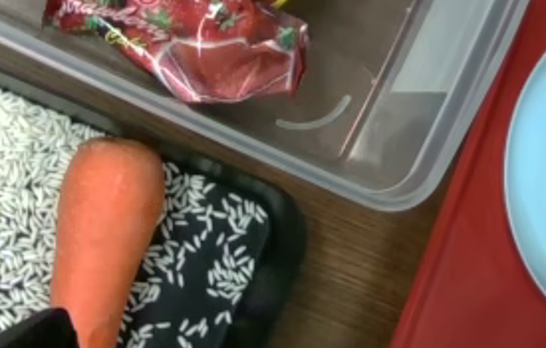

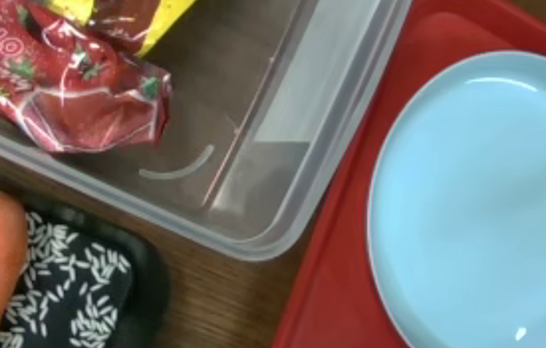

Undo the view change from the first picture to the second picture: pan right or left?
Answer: Left
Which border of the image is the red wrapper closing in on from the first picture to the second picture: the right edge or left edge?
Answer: Left edge
